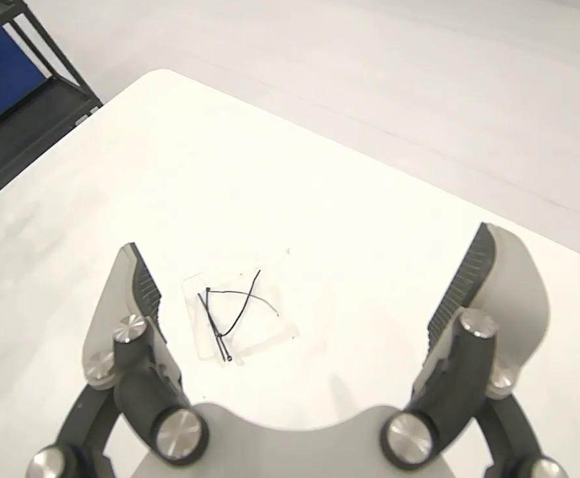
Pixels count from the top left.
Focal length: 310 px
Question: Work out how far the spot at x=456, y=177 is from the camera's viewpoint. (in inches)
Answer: Looks like 46.7 in.

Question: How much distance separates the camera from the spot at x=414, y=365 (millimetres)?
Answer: Roughly 312 mm from the viewpoint.

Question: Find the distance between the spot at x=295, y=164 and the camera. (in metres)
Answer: The depth is 0.459 m.

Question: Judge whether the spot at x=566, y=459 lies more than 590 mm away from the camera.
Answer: no

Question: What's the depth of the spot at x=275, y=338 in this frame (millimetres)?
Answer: Depth: 347 mm.

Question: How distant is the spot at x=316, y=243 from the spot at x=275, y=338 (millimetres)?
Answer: Roughly 125 mm.

